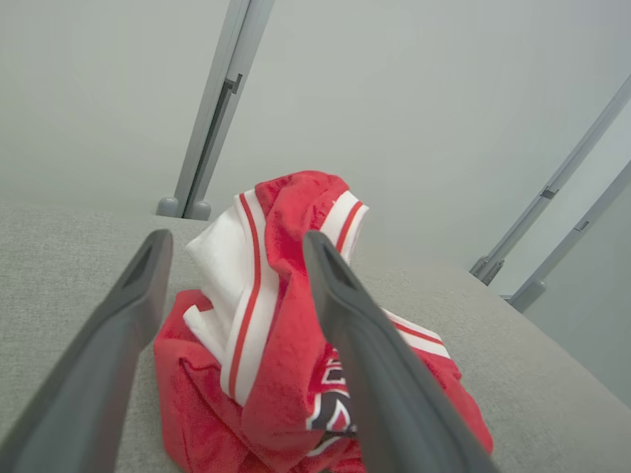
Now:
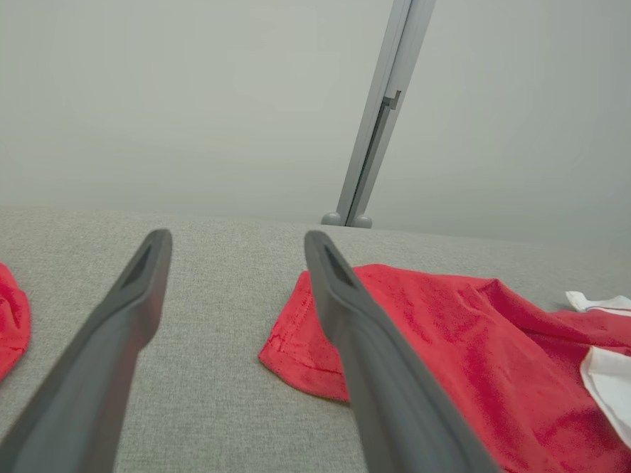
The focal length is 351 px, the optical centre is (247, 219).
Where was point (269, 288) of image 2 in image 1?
[16, 305]
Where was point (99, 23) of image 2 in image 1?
out of view
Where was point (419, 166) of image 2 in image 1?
[258, 155]
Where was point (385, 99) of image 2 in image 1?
[227, 81]
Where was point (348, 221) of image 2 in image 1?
[187, 207]
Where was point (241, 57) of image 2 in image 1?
[54, 1]
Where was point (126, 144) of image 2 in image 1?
out of view
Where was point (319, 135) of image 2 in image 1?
[153, 111]
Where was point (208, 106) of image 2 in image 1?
[9, 55]
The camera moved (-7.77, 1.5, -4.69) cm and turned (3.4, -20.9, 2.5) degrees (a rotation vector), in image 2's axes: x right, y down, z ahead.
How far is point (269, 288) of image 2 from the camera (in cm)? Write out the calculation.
Same point in image 1: (16, 305)
Lens distortion: small
Corrected for the turn = (16, 305) rotated by (-3.4, 20.9, -2.5) degrees = (171, 320)
Parallax in x = 171 − 269 = -98 px
Pixels from centre = 171 − 247 = -76 px
Depth = (focal length × move right − pixels from centre × move ahead) / parallax = (351 × (-7.77) − (-76) × (-4.69)) / (-98) = (-2727.27 − 356.44) / (-98) = -3083.71 / (-98) = 31.5 cm
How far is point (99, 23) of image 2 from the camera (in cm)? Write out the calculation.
Same point in image 1: out of view, so can't triangulate
Depth by eye ≈ 56.6 cm
